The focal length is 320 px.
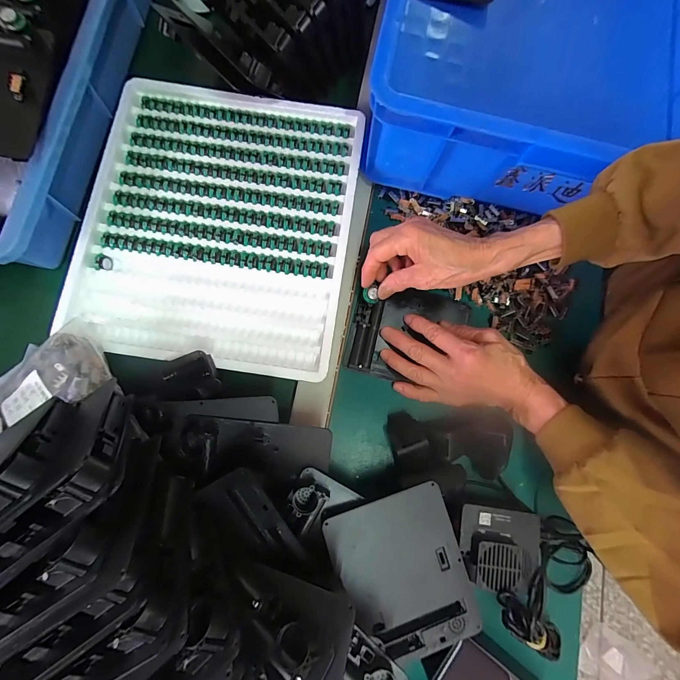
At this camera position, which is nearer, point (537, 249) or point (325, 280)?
point (537, 249)

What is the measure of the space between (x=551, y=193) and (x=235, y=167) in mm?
361

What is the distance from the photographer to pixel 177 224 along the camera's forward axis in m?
0.36

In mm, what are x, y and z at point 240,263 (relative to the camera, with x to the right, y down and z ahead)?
(-110, -84, 356)

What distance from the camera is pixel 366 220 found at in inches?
15.60

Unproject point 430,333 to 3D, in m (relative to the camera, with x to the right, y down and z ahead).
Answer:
(0.096, -0.007, 0.343)

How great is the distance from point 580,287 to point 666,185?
0.526 ft

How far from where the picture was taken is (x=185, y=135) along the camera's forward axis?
382 millimetres

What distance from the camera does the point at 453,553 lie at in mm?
294

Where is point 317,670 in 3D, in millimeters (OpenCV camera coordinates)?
(-14, 212, 208)

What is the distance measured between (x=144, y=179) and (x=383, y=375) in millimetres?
351

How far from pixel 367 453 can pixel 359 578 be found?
0.364ft

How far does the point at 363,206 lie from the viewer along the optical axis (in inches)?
15.74

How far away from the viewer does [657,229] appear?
0.836 feet

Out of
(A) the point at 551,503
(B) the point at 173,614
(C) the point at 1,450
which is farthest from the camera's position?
(A) the point at 551,503

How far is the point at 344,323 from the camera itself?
37.8 cm

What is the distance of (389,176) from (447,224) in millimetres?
91

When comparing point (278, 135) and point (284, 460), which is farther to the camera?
point (278, 135)

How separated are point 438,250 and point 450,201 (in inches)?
5.73

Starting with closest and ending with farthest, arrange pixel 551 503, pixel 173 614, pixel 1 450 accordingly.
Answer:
pixel 173 614 < pixel 1 450 < pixel 551 503

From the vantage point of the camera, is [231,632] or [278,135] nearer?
[231,632]

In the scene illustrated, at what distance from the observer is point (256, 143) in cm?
38.3

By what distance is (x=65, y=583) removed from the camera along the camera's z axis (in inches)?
7.21
